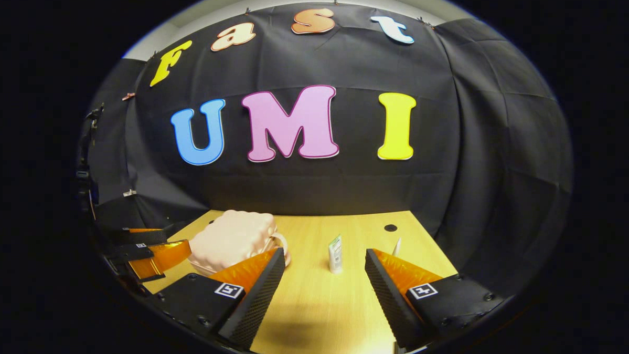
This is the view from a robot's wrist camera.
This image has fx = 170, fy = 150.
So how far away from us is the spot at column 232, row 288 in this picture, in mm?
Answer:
67 mm
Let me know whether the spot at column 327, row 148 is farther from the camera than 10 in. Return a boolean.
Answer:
true
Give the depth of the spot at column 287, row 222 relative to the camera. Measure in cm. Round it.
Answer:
73 cm
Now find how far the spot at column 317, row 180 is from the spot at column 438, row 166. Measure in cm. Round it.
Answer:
58 cm
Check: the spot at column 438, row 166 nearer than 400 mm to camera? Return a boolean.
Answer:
false
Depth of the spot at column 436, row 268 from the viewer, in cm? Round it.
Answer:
34 cm
